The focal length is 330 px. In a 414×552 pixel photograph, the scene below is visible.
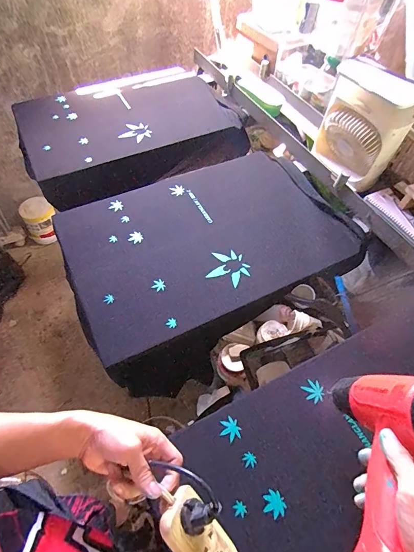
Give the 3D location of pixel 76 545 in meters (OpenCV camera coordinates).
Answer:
(-0.155, 0.316, 0.405)

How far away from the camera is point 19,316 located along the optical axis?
5.403ft

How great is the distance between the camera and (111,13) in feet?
4.846

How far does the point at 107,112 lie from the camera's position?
1070mm

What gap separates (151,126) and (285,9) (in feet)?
2.020

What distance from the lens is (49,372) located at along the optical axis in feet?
4.810

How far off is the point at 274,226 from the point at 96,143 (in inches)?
23.74

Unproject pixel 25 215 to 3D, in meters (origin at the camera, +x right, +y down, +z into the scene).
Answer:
(-0.965, -0.324, 1.709)

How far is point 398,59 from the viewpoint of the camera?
82.8 cm

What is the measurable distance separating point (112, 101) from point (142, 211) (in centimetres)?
54.7

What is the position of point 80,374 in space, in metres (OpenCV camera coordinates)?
(-0.539, 0.414, 1.415)

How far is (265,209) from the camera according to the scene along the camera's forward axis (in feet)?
2.803

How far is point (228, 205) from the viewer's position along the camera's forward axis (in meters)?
0.855

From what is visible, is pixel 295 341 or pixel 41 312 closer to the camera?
pixel 295 341

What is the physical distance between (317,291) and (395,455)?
1076 millimetres

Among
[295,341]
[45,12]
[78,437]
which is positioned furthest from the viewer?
[45,12]

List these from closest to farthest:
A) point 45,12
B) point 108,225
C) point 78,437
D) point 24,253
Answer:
point 78,437 < point 108,225 < point 45,12 < point 24,253

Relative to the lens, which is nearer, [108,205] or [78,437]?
[78,437]

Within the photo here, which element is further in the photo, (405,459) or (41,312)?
(41,312)

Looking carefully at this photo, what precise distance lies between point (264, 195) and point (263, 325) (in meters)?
0.642

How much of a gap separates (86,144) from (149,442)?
0.885m

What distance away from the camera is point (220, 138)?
42.87 inches

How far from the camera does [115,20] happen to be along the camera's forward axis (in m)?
1.502
